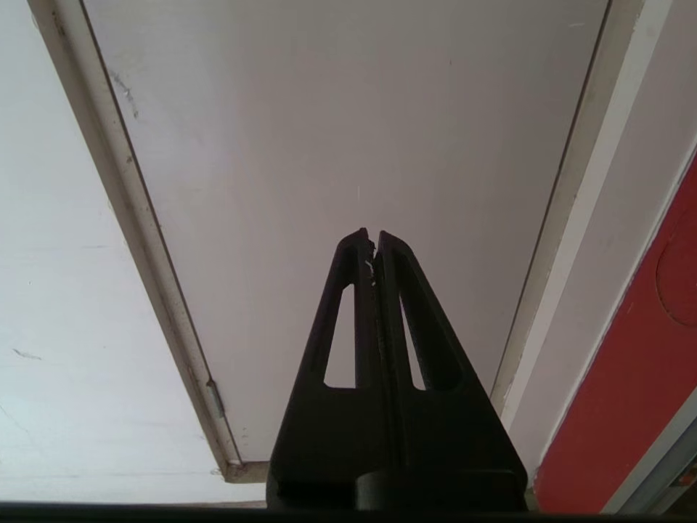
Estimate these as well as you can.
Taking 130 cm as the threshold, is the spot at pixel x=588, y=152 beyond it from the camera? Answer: No
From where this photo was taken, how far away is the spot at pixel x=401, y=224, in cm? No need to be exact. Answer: Maybe 62 cm.
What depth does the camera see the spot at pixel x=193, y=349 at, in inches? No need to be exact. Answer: Close to 30 in.
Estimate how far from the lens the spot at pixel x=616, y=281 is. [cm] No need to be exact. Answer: It's 65 cm away.
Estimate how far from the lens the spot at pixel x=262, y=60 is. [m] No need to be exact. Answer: It's roughly 0.48 m from the lens.
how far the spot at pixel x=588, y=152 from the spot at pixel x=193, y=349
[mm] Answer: Straight line: 631 mm.
